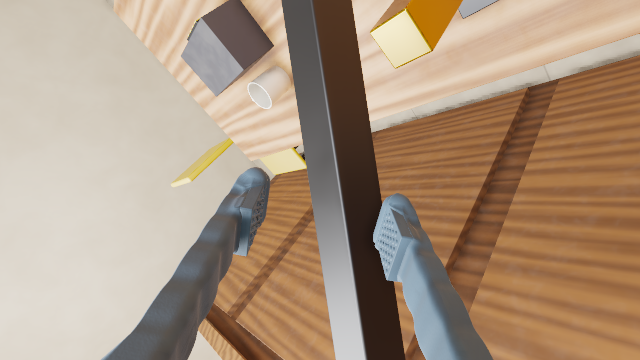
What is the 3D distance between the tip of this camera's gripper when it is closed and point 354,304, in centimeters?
6.3

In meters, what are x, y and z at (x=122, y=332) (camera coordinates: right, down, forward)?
(-1.624, 1.254, 2.589)

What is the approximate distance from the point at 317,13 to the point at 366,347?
0.201m

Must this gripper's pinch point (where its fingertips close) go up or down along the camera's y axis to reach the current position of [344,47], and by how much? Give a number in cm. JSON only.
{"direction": "up", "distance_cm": 9.9}

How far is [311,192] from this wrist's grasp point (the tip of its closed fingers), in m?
0.037

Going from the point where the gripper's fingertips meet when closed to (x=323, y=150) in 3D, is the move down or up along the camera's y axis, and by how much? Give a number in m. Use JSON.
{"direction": "up", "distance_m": 0.034}

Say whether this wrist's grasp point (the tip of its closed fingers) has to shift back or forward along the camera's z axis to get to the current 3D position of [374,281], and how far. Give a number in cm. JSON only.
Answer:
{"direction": "forward", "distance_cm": 2.0}

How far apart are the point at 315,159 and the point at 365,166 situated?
1.27 inches

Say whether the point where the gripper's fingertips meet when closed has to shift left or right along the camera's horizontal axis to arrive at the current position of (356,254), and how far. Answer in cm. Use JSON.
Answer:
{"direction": "right", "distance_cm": 2.0}

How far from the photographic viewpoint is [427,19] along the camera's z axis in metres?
0.246

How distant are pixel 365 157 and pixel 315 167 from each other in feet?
0.107

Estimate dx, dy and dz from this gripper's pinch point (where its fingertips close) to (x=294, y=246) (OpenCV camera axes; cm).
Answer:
(-11.5, 28.0, 122.2)

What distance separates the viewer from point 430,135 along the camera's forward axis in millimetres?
1380

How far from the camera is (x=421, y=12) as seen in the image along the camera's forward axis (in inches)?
9.52

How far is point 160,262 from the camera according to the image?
9.147ft

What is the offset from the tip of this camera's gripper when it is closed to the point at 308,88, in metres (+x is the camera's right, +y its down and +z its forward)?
(-0.009, -0.074, 0.023)

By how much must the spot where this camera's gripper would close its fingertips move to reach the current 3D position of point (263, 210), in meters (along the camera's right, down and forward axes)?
(-0.032, 0.001, -0.006)

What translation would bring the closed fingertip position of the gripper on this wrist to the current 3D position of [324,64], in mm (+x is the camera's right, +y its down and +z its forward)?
(1, -84, 11)

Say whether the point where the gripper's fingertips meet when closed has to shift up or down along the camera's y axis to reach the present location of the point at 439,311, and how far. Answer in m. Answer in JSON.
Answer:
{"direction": "down", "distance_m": 0.028}

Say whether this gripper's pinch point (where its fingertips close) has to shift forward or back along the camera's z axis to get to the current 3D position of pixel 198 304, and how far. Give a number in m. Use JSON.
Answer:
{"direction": "back", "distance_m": 0.082}
